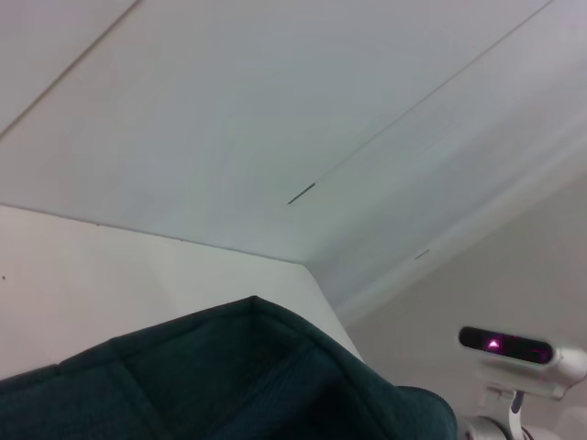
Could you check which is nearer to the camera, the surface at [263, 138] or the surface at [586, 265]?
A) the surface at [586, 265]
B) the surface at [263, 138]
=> B
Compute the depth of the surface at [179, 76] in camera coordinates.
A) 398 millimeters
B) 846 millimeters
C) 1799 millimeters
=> A
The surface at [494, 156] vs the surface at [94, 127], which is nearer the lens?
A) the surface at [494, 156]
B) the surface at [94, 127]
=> B
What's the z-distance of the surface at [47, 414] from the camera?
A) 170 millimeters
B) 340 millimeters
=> B
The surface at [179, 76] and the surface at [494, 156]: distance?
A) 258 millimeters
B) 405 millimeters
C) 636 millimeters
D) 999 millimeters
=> C
